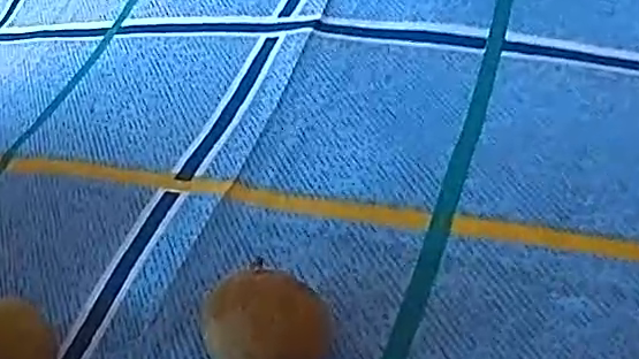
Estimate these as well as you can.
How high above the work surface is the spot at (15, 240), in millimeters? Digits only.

0

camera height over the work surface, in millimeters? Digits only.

126

